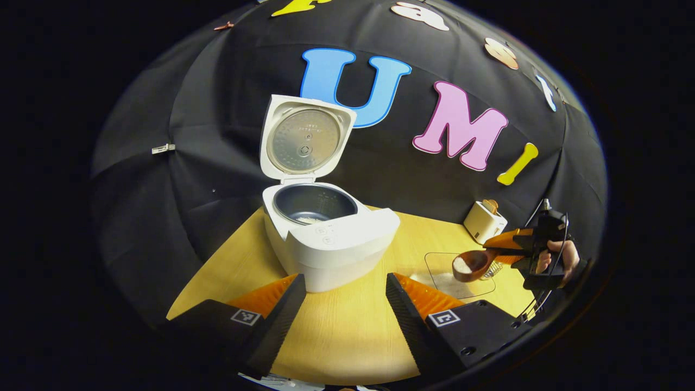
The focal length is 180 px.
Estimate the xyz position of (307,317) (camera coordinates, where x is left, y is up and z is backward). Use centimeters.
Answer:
(7.5, -25.1, -25.1)

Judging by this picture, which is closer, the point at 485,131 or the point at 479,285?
the point at 479,285

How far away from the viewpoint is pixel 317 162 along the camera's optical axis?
0.49 metres

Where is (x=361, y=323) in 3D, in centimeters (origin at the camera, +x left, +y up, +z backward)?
(-2.9, -27.5, -26.0)

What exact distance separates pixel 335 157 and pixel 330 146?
1.73 inches

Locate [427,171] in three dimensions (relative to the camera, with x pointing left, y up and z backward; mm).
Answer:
(-299, 124, -594)

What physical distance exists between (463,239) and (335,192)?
63.1cm

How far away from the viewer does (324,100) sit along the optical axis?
444 mm

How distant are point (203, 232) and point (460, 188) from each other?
3.725 feet

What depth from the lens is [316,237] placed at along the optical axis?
242mm

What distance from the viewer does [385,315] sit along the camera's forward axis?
0.933 feet

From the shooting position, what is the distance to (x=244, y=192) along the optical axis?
66.5 cm

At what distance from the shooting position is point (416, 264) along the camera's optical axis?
1.542ft

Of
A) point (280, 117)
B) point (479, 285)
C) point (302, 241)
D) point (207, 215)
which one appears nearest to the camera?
point (302, 241)

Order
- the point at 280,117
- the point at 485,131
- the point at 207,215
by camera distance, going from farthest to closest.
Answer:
the point at 207,215 > the point at 485,131 > the point at 280,117

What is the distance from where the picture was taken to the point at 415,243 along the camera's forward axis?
572 millimetres

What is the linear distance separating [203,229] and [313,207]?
0.54 m

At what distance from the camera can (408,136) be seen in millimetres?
510

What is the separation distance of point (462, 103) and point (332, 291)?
72.2 cm

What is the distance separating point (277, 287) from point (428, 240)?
0.62 meters

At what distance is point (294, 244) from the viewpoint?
237 mm

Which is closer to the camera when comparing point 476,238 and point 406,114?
point 406,114
